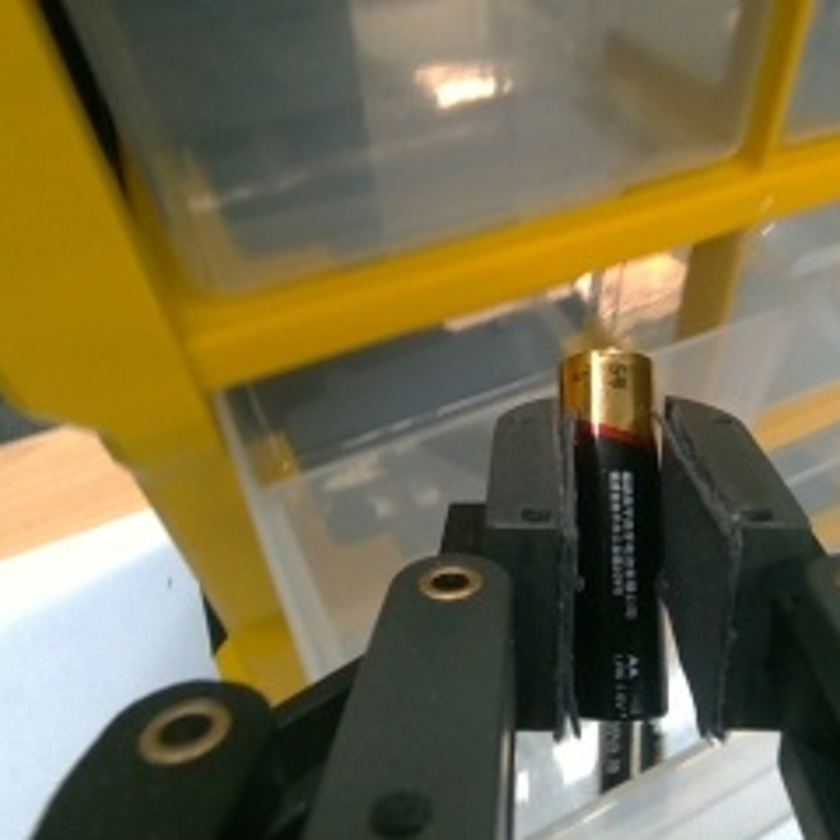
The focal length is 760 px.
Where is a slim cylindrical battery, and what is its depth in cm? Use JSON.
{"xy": [607, 376], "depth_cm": 10.6}
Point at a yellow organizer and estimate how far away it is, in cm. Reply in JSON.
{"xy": [806, 162], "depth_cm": 16.4}
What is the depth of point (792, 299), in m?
0.17
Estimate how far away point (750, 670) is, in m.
0.08
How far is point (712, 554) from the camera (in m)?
0.08
